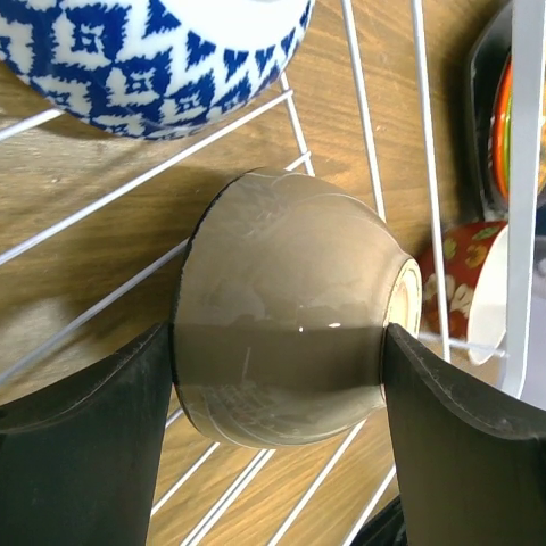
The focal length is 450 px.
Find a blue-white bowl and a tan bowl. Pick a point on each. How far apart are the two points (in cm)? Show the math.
Blue-white bowl: at (143, 68), depth ≈ 11.2 cm
Tan bowl: at (295, 278), depth ≈ 13.4 cm
Difference across the image ≈ 6.5 cm
Depth difference = 13.4 − 11.2 = 2.2 cm
Distance = √(difference across the image² + depth difference²) = √(6.5² + 2.2²) = 6.9 cm
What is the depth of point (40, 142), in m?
0.147
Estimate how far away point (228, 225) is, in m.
0.146
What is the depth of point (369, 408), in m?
0.152
